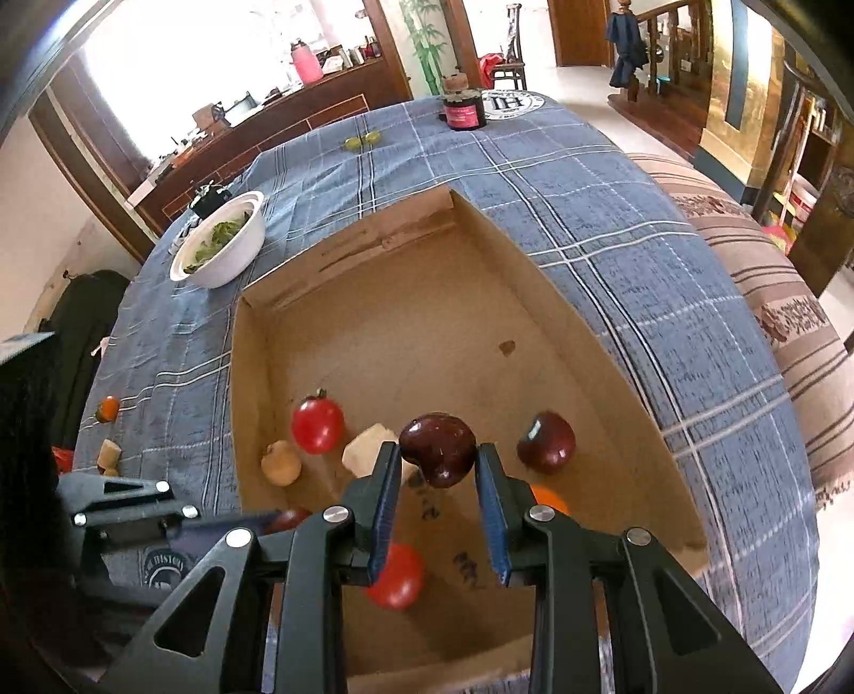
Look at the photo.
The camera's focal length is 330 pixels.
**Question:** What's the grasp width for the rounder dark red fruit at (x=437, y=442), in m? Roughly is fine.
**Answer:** About 0.03 m, judging by the image.

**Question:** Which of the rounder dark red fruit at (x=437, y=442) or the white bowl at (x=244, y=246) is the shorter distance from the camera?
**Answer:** It looks like the rounder dark red fruit is nearer.

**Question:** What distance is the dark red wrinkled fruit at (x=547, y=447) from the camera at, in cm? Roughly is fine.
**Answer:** Looks like 15 cm.

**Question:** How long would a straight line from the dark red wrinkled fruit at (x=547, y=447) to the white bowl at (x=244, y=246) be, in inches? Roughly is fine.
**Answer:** ~14 in

